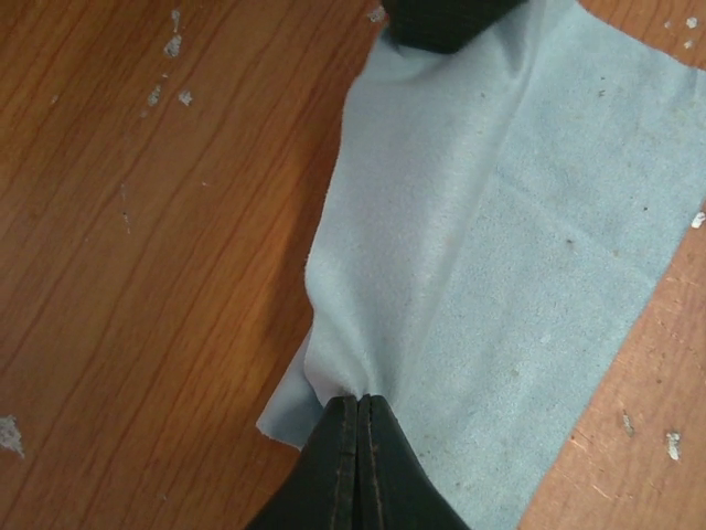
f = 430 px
The distance from the cloth @ (x=519, y=221) to the surface at (x=260, y=268) is 2.7 in.
Of the surface at (x=684, y=393) and the surface at (x=184, y=40), the lower depth value goes to the surface at (x=684, y=393).
The distance from the camera to the cloth @ (x=519, y=221) is 4.3 in.
Between the surface at (x=578, y=77) and the surface at (x=555, y=361), the distance is 2.9 in.
The distance between the lens and the surface at (x=541, y=305) is 4.2 in.
Going straight from the surface at (x=684, y=393) to the surface at (x=502, y=155) covers 2.9 in.
From where the picture was taken, the surface at (x=502, y=155) is about 4.4 in away.
The range from the camera to the surface at (x=578, y=77) is 4.5 in.
